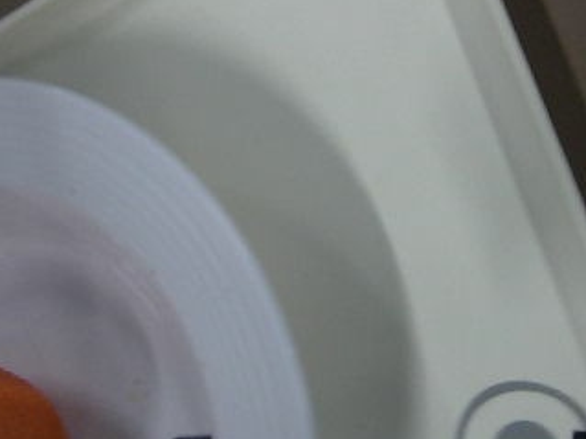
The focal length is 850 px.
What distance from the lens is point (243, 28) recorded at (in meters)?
0.249

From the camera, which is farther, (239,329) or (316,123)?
(316,123)

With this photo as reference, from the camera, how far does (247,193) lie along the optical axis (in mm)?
251

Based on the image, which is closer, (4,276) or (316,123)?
(316,123)

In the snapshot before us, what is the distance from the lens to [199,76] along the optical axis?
0.839 ft

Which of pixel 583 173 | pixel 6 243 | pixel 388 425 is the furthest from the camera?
pixel 6 243

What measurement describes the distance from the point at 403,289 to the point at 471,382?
3.0 centimetres

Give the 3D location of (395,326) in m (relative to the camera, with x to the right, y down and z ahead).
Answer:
(0.028, 0.029, 0.235)

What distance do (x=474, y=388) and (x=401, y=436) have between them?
0.025m

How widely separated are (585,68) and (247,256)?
0.327 feet

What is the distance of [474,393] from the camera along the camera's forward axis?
0.227 m

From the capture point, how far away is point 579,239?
20.9cm

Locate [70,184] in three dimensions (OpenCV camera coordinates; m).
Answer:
(-0.062, -0.010, 0.240)

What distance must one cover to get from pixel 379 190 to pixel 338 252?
0.021m

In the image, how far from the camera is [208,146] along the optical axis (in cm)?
25.5

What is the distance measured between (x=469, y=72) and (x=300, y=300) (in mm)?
80

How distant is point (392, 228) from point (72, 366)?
10.9cm

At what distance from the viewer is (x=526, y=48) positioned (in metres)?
0.219

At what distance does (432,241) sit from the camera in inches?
9.05

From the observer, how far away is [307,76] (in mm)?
242

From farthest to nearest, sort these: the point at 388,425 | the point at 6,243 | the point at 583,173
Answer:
the point at 6,243 > the point at 388,425 > the point at 583,173

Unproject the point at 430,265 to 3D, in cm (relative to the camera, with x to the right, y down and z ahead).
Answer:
(3.7, 1.2, 23.0)

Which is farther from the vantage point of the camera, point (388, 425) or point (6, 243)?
point (6, 243)
